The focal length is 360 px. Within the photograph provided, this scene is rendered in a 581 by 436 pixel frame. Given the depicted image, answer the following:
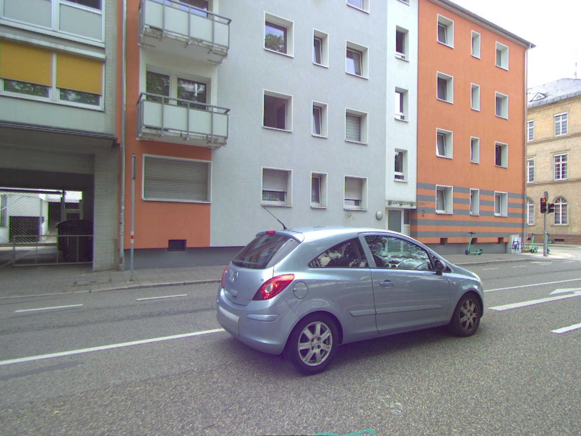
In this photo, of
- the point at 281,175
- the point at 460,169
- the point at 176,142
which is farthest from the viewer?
the point at 460,169

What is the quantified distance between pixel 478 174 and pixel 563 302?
14.6 m

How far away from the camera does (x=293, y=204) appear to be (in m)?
13.7

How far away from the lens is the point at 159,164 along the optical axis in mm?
11643

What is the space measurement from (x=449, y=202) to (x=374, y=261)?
15258 mm

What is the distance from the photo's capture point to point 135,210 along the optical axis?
11.0 metres

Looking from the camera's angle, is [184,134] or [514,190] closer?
[184,134]

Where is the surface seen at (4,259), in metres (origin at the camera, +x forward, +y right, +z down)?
(12.34, -9.72, 1.36)

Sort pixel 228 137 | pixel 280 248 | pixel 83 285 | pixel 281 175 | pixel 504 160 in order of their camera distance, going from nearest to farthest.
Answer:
pixel 280 248
pixel 83 285
pixel 228 137
pixel 281 175
pixel 504 160

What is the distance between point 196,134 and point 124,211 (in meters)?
3.09

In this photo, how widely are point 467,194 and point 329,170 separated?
30.4ft

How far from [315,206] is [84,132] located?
8154 millimetres

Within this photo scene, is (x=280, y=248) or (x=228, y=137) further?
(x=228, y=137)

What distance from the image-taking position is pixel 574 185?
110ft

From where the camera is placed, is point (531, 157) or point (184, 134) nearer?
point (184, 134)

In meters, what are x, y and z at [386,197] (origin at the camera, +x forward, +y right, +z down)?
(16.23, 4.40, -0.90)

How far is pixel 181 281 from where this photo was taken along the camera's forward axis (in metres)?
9.38

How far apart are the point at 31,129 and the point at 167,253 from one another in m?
4.79

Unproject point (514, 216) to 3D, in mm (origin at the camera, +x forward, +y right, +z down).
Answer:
(21302, 13496, -81)

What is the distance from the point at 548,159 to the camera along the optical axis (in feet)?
116

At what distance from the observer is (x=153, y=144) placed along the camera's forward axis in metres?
11.2

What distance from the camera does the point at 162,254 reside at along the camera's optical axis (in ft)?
37.7

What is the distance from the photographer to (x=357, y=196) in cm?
1563
